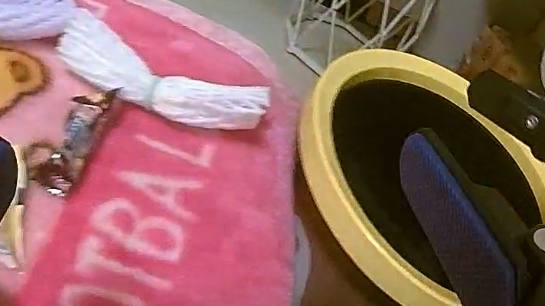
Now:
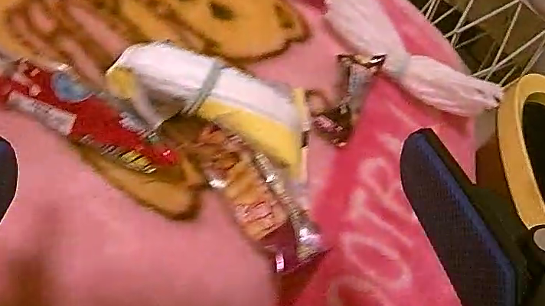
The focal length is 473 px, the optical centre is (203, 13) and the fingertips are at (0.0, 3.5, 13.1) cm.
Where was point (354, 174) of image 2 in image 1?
[85, 222]
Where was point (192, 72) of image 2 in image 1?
out of view
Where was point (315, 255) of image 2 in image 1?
out of view
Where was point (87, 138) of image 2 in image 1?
out of view
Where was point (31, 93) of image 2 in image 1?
out of view
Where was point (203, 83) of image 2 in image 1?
out of view
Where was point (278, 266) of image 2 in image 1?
out of view
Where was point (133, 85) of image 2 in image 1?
out of view
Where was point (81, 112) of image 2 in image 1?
out of view
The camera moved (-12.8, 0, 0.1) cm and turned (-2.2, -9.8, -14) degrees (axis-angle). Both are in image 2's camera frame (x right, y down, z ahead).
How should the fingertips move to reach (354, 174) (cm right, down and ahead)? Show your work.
In image 1: (85, 222)
Lens distortion: too large to triangulate
Depth by eye ≈ 23.5 cm
Right of the camera ≈ 8.2 cm
Down from the camera ≈ 8.7 cm
Offset = (right, down, depth) - fingertips = (8.2, 8.7, 23.5) - (0.0, 3.5, 13.1) = (8.2, 5.2, 10.4) cm
If I closed now, would that point be between the fingertips? no
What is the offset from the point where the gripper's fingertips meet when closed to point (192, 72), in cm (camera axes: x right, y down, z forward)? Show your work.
In image 1: out of view, so can't triangulate
Depth by eye ≈ 20.1 cm
Right of the camera = (x - centre x) · depth / focal length = (192 - 203) · 20.1 / 473 = -0.5 cm
Down from the camera = (y - centre y) · depth / focal length = (72 - 13) · 20.1 / 473 = 2.5 cm
Offset = (right, down, depth) - fingertips = (-0.5, 2.5, 20.1) - (0.0, 3.5, 13.1) = (-0.5, -1.0, 7.0) cm
If I closed now, would that point be between the fingertips? no
